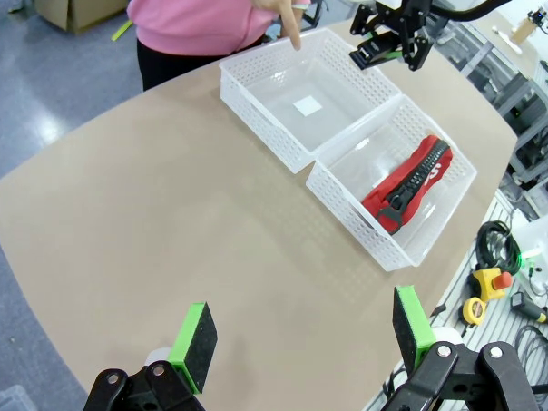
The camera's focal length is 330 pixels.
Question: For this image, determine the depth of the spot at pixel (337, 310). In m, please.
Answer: 0.444

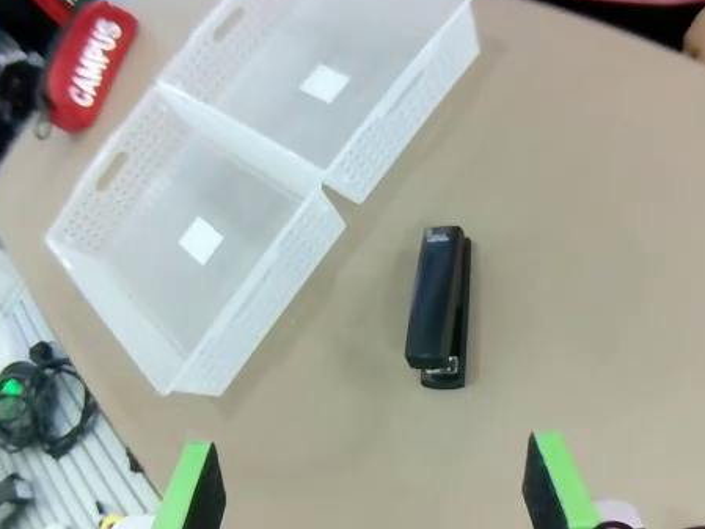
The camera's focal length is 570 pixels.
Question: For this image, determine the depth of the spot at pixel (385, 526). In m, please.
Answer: 0.389

